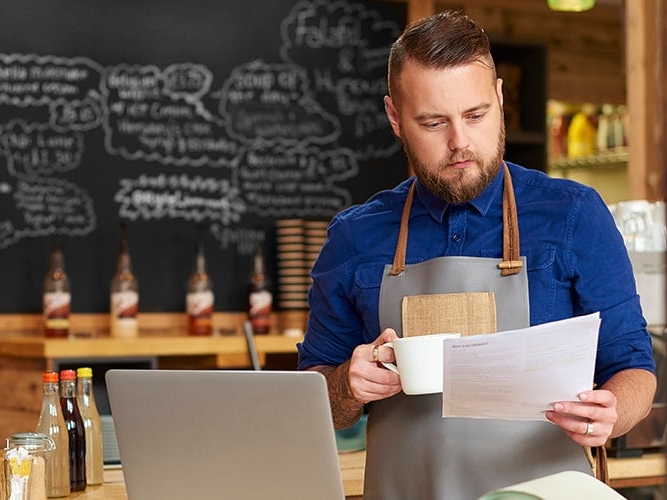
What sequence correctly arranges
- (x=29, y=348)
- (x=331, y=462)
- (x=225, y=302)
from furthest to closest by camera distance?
(x=225, y=302) > (x=29, y=348) > (x=331, y=462)

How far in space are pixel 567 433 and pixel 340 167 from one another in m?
3.84

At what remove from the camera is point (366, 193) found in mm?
5693

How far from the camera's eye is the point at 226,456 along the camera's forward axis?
1672mm

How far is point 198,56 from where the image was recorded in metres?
5.38

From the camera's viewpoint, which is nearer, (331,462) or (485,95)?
(331,462)

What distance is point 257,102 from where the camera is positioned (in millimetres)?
5461

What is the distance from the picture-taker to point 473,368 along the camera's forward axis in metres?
1.67

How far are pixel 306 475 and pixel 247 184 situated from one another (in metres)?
3.86

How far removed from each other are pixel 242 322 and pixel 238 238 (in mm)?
326

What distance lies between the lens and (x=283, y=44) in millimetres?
5543

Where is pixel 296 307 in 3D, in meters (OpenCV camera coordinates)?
(-0.14, 0.22, 5.30)

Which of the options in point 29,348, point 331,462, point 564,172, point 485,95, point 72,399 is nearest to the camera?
point 331,462

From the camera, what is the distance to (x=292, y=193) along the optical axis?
216 inches

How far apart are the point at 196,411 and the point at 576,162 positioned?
5368mm

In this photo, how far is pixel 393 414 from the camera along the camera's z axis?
2.09 metres

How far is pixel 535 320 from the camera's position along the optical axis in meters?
2.05

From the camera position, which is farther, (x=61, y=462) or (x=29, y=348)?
(x=29, y=348)

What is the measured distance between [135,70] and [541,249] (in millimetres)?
3441

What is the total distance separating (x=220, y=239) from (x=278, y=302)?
34 centimetres

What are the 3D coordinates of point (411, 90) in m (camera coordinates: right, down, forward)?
(0.11, -0.23, 2.02)

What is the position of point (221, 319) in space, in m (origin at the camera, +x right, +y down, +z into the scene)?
(-0.43, 0.27, 5.31)
